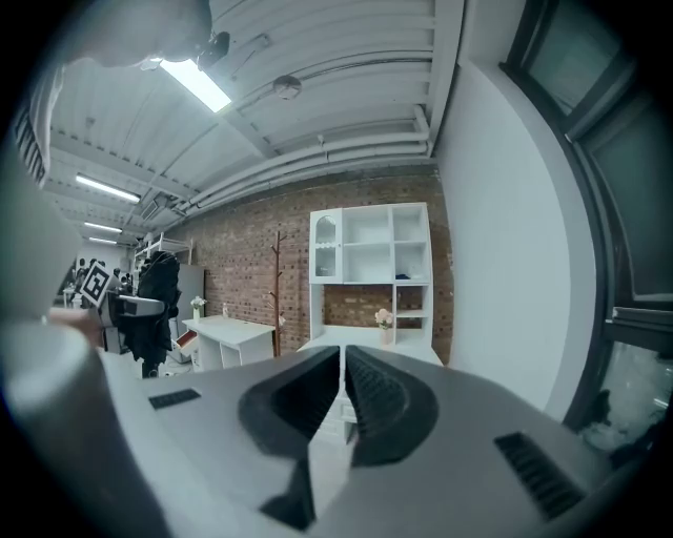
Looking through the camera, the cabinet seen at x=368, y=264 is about 1.488 m away.
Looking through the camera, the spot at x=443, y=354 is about 1.318 m away.
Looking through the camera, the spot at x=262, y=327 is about 1.689 m away.
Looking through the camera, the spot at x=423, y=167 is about 1.507 m away.
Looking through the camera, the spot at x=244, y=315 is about 1.910 m away.
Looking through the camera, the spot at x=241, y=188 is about 1.852 m away.
